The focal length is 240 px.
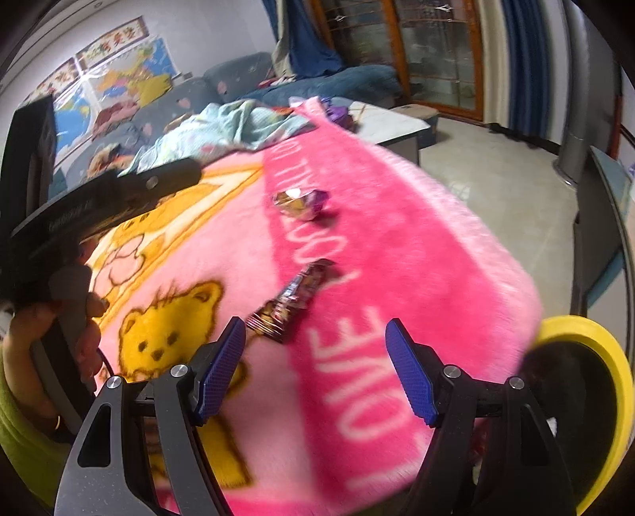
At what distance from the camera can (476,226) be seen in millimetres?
188

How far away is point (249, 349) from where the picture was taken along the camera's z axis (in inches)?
6.72

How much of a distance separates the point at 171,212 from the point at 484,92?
206.8 centimetres

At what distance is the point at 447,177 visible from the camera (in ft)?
3.666

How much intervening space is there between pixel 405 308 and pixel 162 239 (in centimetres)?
34.2

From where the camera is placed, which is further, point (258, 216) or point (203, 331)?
point (258, 216)

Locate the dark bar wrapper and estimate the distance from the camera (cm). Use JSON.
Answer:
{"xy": [292, 300], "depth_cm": 17.4}

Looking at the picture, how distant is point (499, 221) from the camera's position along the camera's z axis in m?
0.849

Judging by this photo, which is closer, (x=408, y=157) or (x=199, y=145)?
(x=199, y=145)

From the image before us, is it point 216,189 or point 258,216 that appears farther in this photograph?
point 216,189

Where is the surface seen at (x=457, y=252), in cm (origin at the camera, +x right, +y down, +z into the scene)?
(11.6, -0.7, 17.6)

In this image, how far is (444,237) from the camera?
190 mm

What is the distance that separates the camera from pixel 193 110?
194.0cm

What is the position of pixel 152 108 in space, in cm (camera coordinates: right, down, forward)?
(-165.8, -155.2, 170.1)

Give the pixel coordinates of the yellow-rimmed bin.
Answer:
(595,349)

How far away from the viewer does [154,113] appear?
1.723 m

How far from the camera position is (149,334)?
0.204 m

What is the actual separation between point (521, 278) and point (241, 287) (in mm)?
241

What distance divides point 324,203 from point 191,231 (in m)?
0.193
